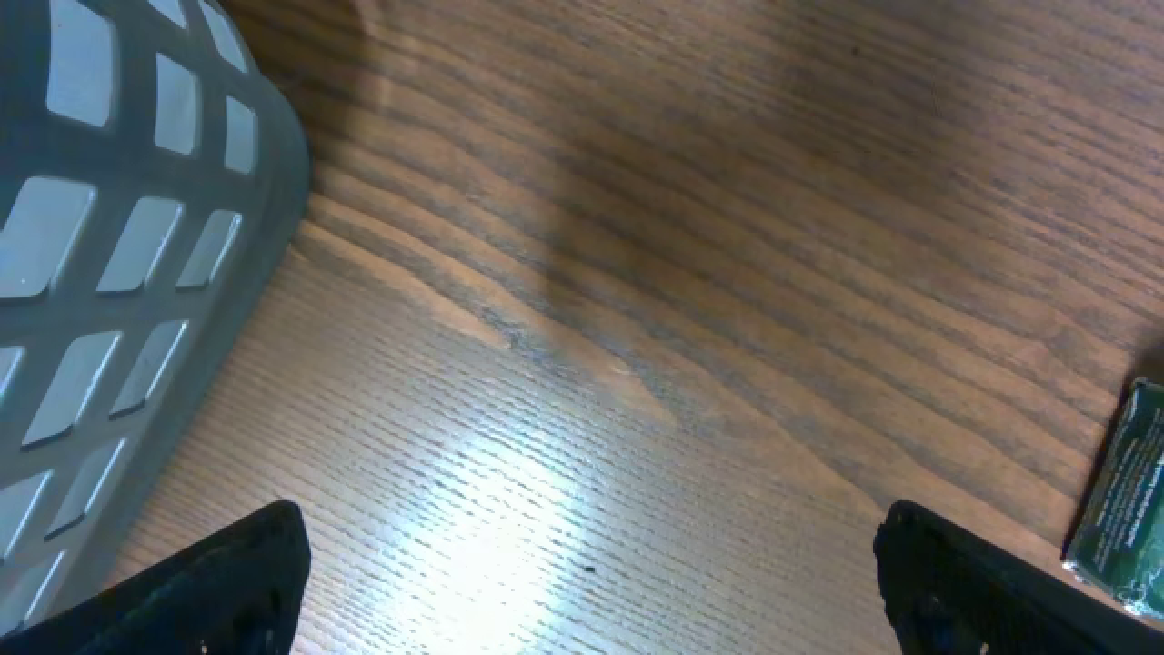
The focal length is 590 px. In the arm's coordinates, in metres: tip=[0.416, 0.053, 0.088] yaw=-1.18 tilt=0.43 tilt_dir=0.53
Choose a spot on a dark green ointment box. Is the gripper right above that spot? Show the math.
Dark green ointment box: at (1113, 561)
Where the gripper would land: (603, 423)
Offset right in the picture ≈ 0.150 m
Offset up in the picture ≈ -0.034 m
Picture right, in the arm's axes = (cos(yaw), sin(yaw)) = (cos(-1.18), sin(-1.18)) = (0.381, -0.925)
Picture up, in the arm's axes = (-sin(yaw), cos(yaw)) = (0.925, 0.381)
Move = offset right × picture right + offset up × picture up = 0.150 × (0.381, -0.925) + (-0.034) × (0.925, 0.381) = (0.026, -0.152) m
Goal = tip + move = (0.416, 0.053) + (0.026, -0.152) = (0.442, -0.099) m
Length of the move = √(0.026² + (-0.152)²) = 0.154 m
Lined up (within 0.02 m)? 0.154 ≥ 0.02, so no
